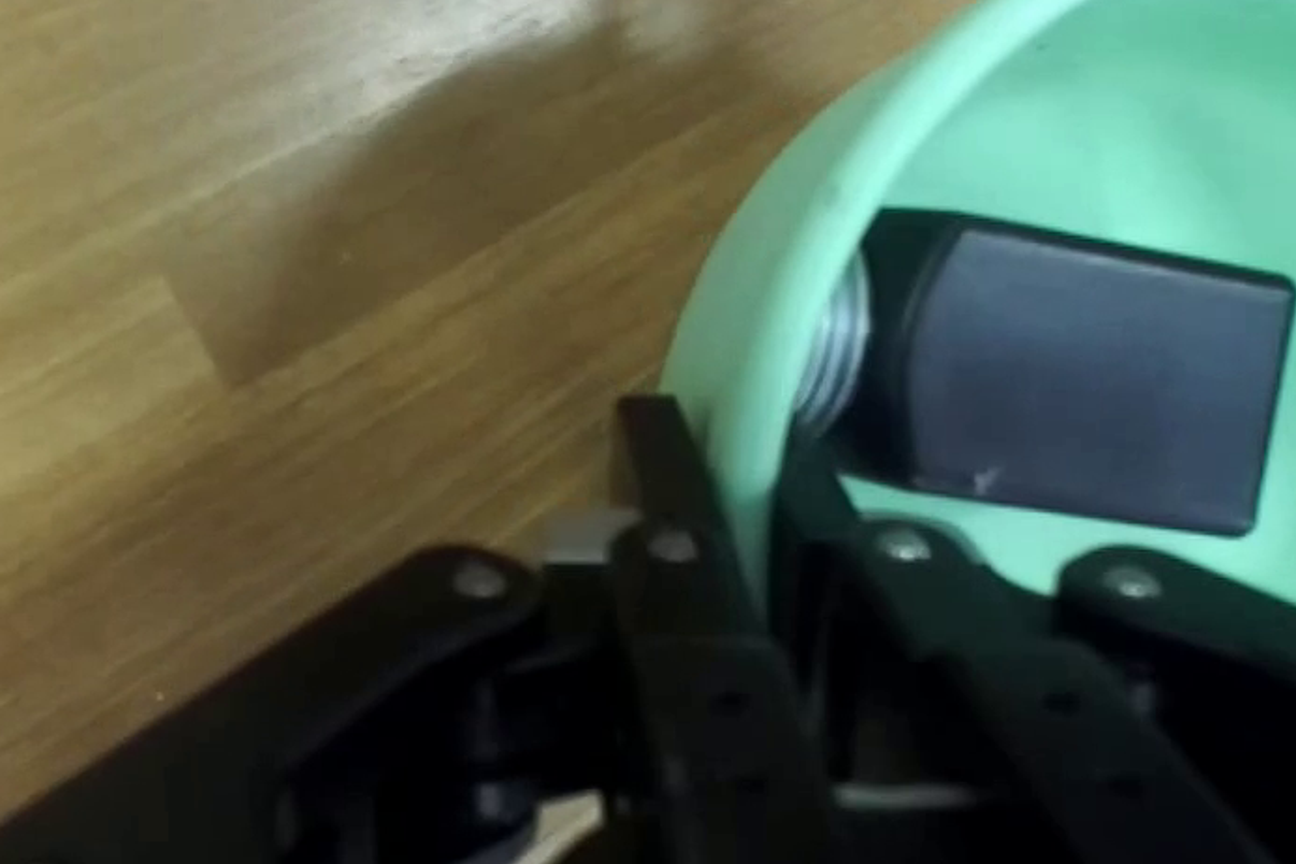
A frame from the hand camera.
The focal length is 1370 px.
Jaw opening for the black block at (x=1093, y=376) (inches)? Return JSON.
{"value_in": 1.3}
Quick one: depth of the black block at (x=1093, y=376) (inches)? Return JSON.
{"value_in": 6.6}
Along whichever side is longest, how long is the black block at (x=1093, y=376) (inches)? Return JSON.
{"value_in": 2.1}
